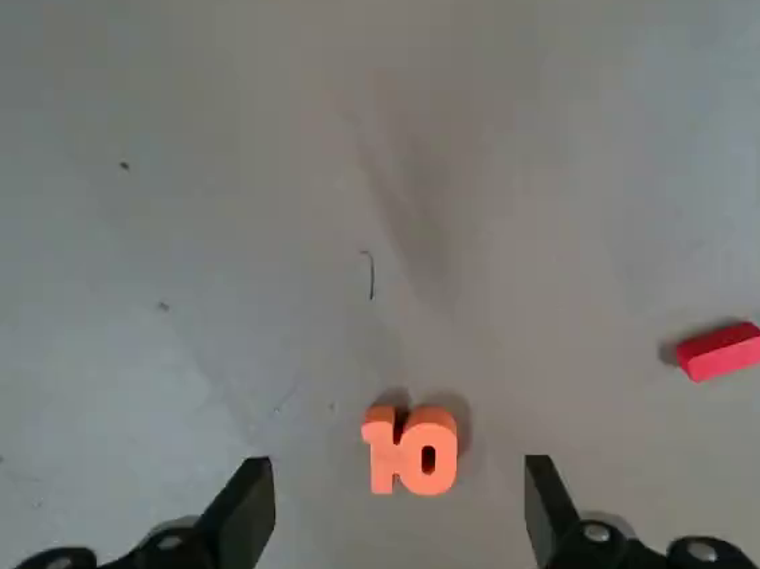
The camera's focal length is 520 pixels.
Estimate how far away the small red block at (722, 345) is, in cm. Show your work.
Physical span ≈ 1.6 cm
Edges: (718, 330), (731, 371)
Span in pixels = √((731 − 718)² + (371 − 330)²) = 43 px
Depth = focal length × physical span / span in pixels = 520 × 1.6 / 43 = 19.3 cm
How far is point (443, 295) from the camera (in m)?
0.205
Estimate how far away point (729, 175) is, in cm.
18.7
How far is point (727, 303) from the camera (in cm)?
20.3
